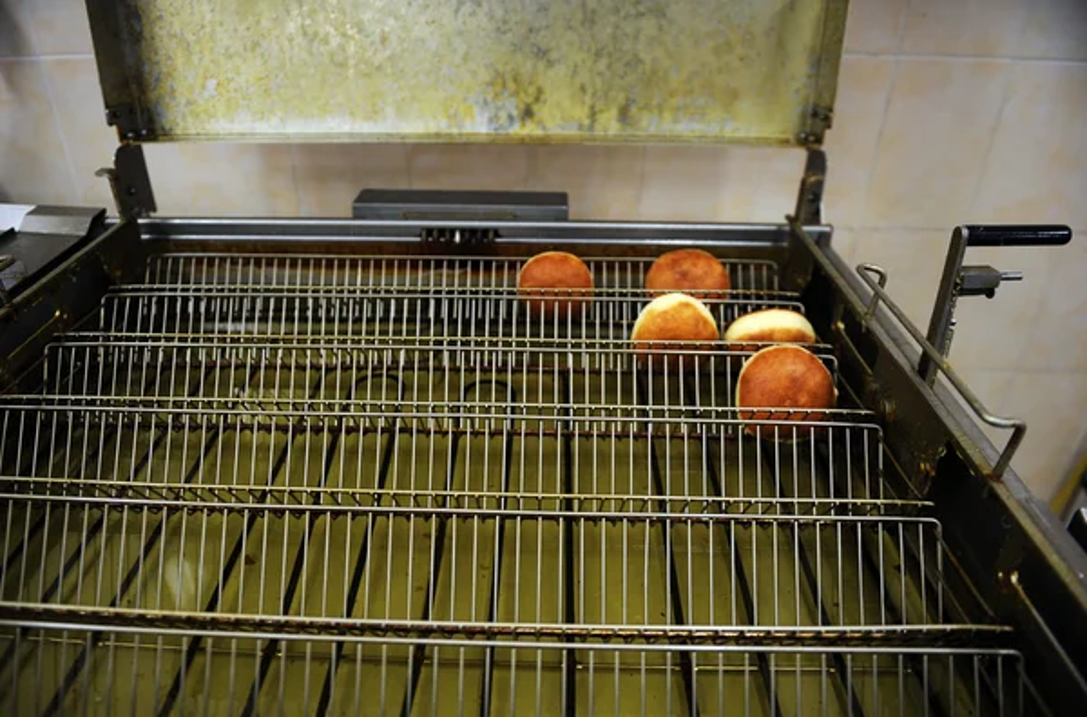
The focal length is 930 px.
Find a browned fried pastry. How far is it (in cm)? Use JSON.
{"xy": [783, 386], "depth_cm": 94.5}
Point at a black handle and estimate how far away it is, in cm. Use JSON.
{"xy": [1019, 236], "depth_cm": 82.6}
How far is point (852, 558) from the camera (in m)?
0.876
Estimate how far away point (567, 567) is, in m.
0.869
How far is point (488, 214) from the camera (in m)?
1.197
